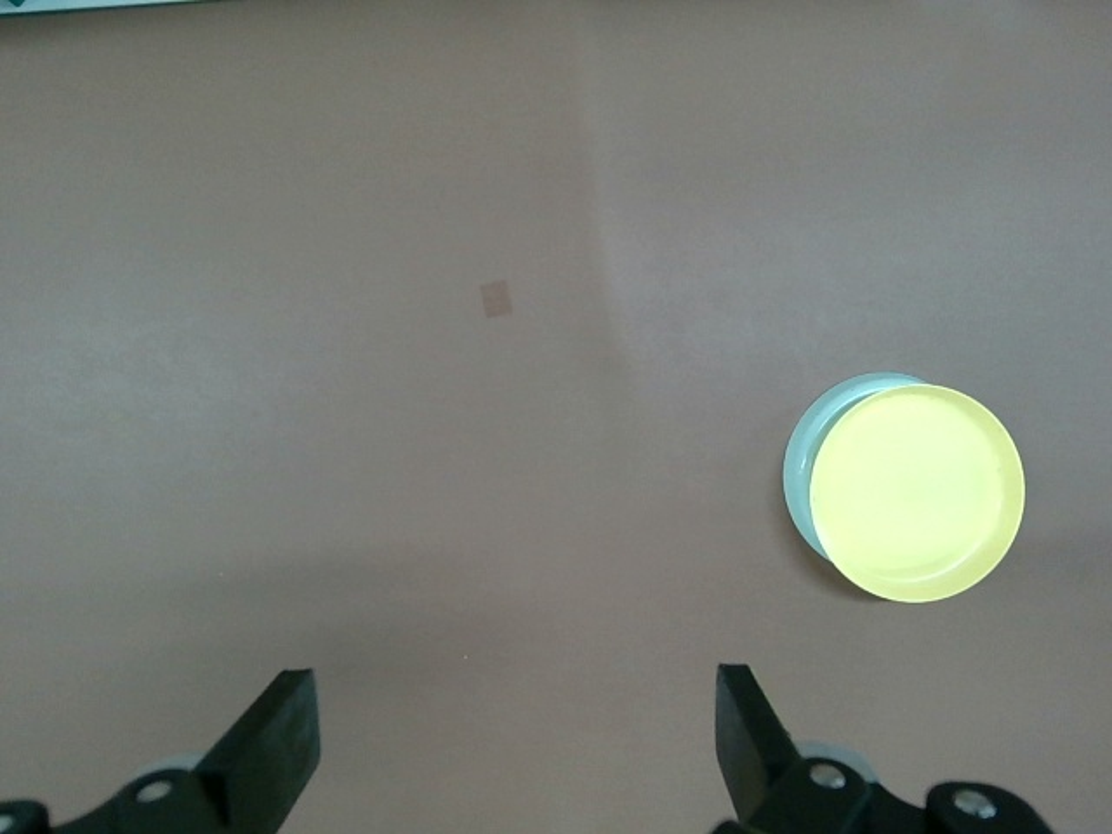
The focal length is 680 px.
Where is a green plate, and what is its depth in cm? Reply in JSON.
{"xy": [822, 466], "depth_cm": 55.4}
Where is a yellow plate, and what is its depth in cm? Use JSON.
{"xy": [920, 496], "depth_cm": 56.5}
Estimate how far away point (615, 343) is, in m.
0.595
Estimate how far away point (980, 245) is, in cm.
59.5
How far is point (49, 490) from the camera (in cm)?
59.3
